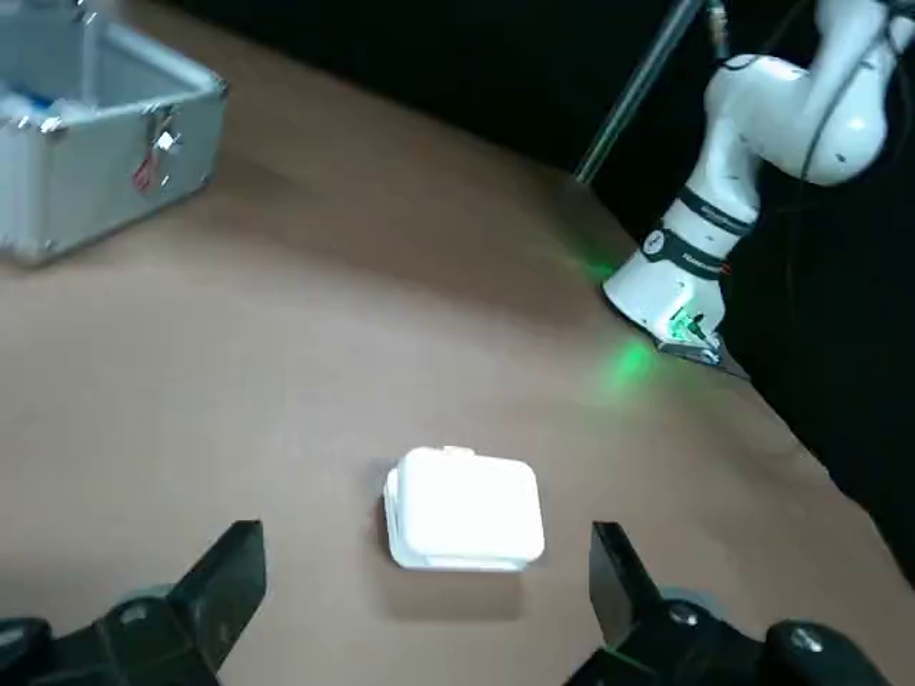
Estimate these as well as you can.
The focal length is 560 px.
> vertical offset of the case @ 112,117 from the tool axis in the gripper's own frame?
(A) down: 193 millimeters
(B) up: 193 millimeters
(B) up: 193 millimeters
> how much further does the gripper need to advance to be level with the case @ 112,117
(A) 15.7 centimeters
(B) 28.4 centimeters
(B) 28.4 centimeters
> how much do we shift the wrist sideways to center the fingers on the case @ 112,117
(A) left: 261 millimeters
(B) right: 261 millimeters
(A) left: 261 millimeters
